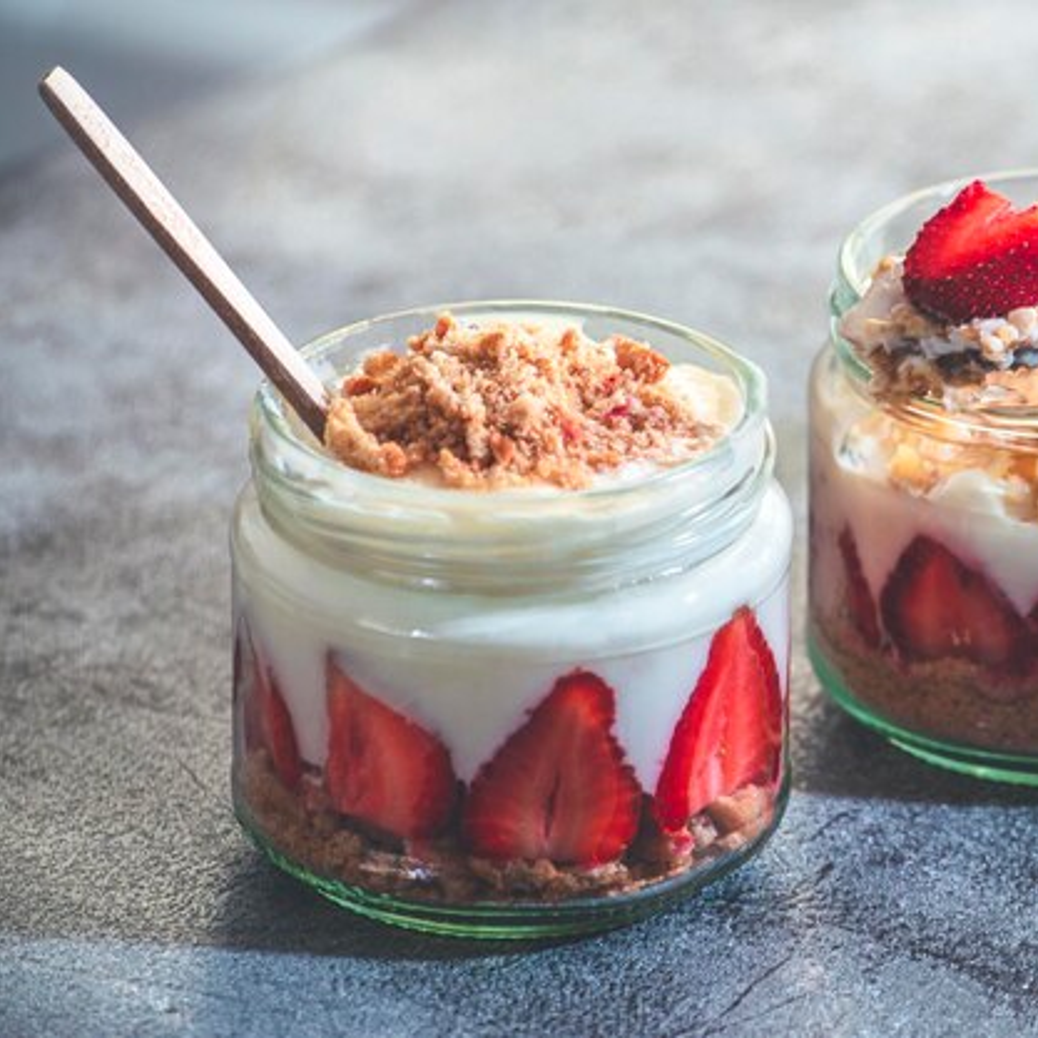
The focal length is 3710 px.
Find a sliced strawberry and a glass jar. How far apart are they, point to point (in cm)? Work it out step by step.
Sliced strawberry: pixel (725, 725), depth ≈ 53.6 cm
Glass jar: pixel (511, 668), depth ≈ 51.3 cm
Offset across the image ≈ 3.1 cm
Depth offset = 53.6 - 51.3 = 2.3 cm
Total distance = sqrt(offset across the image^2 + depth offset^2) = sqrt(3.1^2 + 2.3^2) = 3.9 cm
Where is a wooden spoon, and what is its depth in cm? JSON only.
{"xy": [185, 245], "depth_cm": 52.6}
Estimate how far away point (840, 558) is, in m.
0.585
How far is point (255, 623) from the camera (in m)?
0.532
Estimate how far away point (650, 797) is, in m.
0.530
